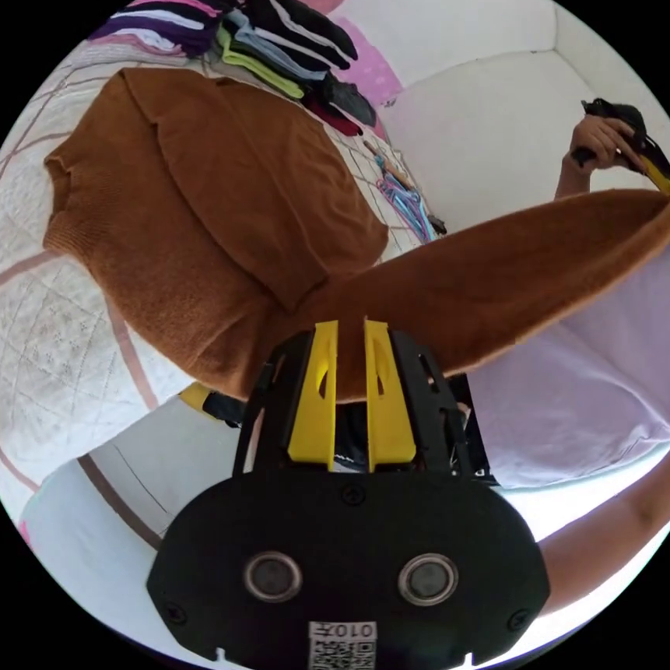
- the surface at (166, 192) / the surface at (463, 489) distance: 15.2 in
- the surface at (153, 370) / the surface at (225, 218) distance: 8.8 in
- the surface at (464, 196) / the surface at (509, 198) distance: 17.3 in
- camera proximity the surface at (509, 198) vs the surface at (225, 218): The surface at (225, 218)
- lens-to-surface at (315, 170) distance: 19.4 in
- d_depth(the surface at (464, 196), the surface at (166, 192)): 55.6 in
